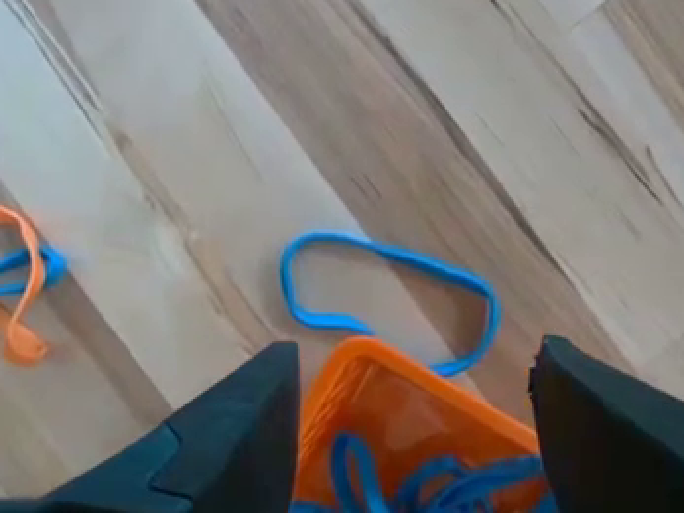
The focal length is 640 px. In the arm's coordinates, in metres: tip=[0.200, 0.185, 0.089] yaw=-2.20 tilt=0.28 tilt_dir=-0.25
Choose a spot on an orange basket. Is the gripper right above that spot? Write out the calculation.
Orange basket: pixel (379, 397)
Where the gripper would land: (428, 282)
Error right in the image ≈ -0.015 m
Error up in the image ≈ -0.037 m
Image right, in the arm's axes = (cos(yaw), sin(yaw)) = (cos(-2.20), sin(-2.20)) = (-0.589, -0.808)
Image up, in the arm's axes = (-sin(yaw), cos(yaw)) = (0.808, -0.589)
Move = error right * image right + error up * image up = -0.015 * (-0.589, -0.808) + (-0.037) * (0.808, -0.589) = (-0.021, 0.034) m
New position = tip + move = (0.200, 0.185) + (-0.021, 0.034) = (0.179, 0.219) m
Length of the move = sqrt((-0.021)^2 + 0.034^2) = 0.040 m
Lined up (within 0.02 m)? 0.040 >= 0.02, so no
